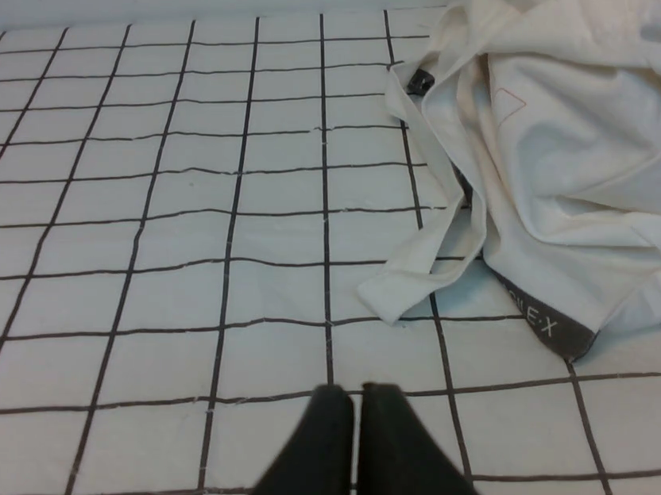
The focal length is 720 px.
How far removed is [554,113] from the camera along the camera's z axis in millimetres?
313

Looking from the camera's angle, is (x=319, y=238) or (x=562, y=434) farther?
(x=319, y=238)

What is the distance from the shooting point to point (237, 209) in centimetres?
36.9

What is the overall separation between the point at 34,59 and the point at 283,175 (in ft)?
0.74

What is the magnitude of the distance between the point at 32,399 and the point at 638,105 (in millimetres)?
270

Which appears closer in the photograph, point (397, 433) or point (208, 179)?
point (397, 433)

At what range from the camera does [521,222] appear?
32.3 cm

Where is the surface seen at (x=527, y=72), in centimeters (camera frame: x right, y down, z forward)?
(8.6, -7.7, 31.5)

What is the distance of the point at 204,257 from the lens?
13.49 inches

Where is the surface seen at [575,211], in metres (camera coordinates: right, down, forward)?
(0.113, -0.017, 0.330)

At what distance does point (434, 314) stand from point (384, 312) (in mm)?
23

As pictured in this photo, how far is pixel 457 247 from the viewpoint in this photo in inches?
13.31

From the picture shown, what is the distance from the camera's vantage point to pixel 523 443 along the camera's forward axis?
0.858 ft

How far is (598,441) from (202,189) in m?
0.23

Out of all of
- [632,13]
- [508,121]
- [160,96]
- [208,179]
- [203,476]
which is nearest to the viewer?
[203,476]

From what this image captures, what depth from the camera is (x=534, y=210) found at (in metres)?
0.33

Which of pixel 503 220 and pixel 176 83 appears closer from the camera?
pixel 503 220

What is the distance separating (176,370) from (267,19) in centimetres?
32.5

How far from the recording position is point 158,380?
28.9cm

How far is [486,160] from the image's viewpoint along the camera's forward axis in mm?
344

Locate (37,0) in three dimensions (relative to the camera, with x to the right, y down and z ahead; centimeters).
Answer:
(-21.1, -17.9, 52.8)

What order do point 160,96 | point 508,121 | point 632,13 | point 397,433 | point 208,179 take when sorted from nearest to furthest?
point 397,433
point 632,13
point 508,121
point 208,179
point 160,96

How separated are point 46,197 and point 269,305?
0.15 m
